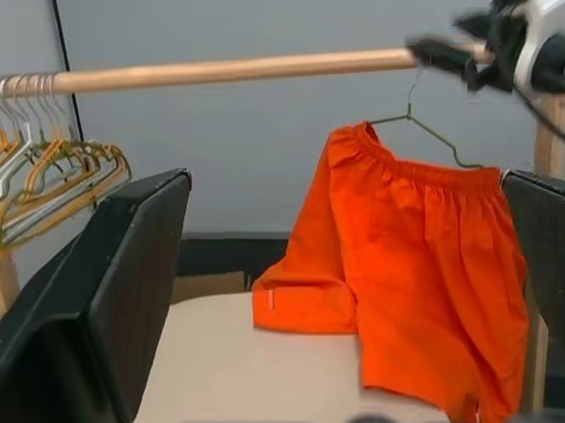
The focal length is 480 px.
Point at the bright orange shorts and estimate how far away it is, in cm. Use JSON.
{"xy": [421, 256], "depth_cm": 59.2}
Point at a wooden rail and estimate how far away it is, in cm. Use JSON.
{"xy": [243, 71], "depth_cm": 61.9}
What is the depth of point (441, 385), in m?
0.457
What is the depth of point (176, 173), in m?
0.098
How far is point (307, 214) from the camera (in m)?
0.729
